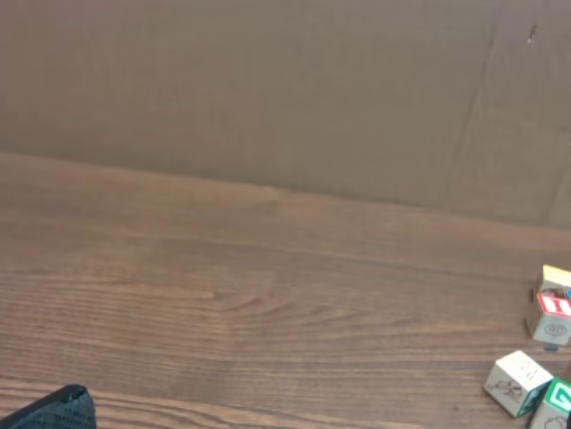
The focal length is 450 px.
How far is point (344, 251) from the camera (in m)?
0.487
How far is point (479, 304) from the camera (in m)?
0.433
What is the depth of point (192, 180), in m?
0.597
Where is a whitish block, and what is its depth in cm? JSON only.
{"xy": [520, 380], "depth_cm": 30.9}
